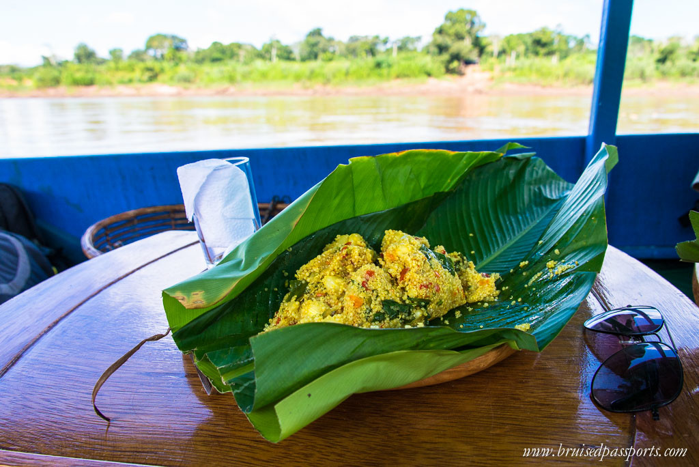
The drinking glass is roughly 7.3 cm across.
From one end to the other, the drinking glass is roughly 13.6 cm.
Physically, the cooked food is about 17.4 cm in length.
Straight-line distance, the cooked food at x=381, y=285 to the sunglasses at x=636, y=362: 20.5 cm.
